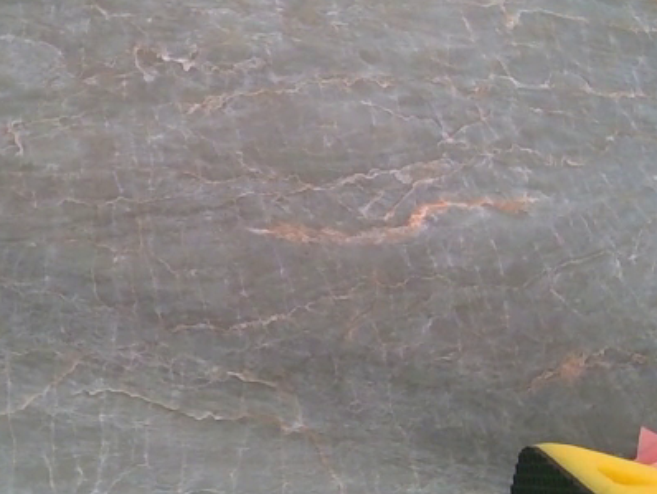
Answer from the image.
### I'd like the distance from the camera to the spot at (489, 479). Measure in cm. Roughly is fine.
32 cm.

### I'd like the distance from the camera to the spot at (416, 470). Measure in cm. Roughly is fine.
31 cm.

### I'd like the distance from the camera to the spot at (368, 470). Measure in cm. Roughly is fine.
31 cm.

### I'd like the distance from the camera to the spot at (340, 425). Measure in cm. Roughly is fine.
31 cm.

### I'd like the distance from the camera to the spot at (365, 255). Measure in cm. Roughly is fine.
36 cm.

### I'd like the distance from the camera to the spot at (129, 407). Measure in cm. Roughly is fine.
28 cm.

